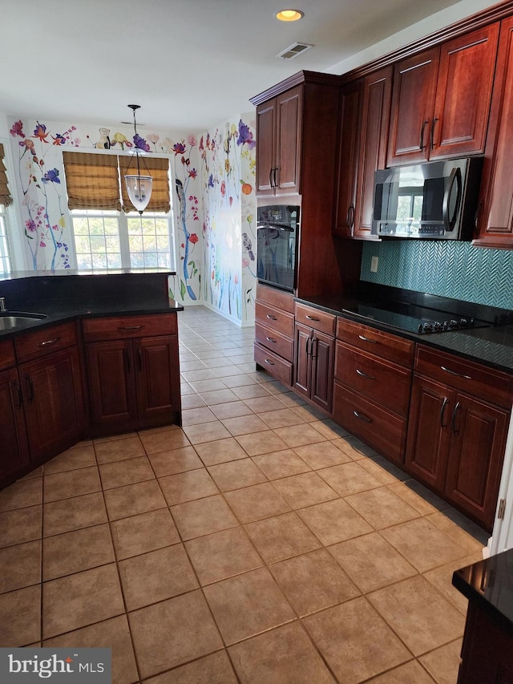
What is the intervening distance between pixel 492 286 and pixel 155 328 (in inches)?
81.8

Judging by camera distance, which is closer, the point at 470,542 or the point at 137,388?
the point at 470,542

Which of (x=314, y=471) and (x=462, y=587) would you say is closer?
(x=462, y=587)

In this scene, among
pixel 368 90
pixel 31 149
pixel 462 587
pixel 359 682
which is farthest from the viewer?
pixel 31 149

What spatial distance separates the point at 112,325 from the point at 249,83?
285 centimetres

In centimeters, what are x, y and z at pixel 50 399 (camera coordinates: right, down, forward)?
(-124, 35, 269)

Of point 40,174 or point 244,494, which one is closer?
point 244,494

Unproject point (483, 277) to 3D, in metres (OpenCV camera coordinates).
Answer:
(1.31, -0.37, 2.59)

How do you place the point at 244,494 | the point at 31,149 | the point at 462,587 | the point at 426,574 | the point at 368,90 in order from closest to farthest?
the point at 462,587, the point at 426,574, the point at 244,494, the point at 368,90, the point at 31,149

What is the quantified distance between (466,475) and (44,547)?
1.96 m

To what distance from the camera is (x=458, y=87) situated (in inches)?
90.9

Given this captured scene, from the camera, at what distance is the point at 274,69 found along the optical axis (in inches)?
151

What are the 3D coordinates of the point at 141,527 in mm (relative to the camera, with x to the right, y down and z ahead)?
(-558, 898, 2178)

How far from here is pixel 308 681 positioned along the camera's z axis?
1445mm

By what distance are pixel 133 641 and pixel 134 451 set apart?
4.69 feet

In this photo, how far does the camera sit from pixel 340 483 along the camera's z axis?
8.32 ft

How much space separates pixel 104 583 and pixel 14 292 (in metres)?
2.02

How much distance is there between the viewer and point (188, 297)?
734 cm

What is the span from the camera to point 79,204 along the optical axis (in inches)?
247

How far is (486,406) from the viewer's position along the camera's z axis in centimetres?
194

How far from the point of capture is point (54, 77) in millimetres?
4070

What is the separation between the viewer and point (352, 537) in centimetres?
210

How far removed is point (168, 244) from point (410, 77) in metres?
4.95
